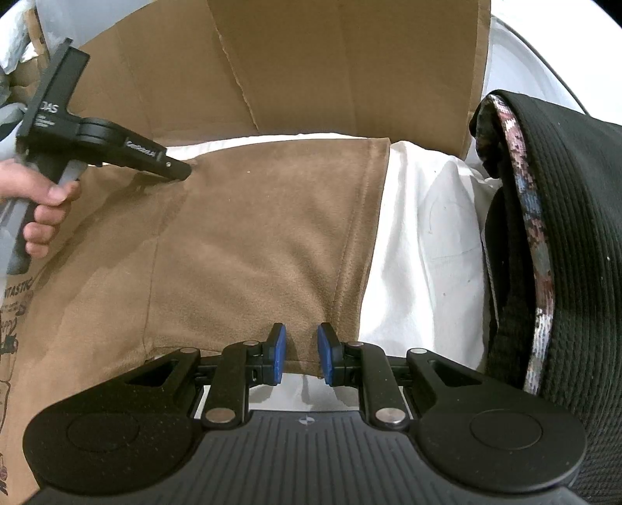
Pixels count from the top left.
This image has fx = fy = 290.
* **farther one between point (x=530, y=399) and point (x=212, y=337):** point (x=212, y=337)
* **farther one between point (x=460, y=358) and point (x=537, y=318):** point (x=460, y=358)
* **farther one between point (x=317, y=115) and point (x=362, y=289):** point (x=317, y=115)
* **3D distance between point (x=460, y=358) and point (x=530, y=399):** 7.7 cm
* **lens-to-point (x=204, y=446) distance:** 4.5 cm
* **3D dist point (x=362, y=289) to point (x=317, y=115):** 19.3 cm
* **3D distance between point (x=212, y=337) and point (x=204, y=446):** 11.5 cm
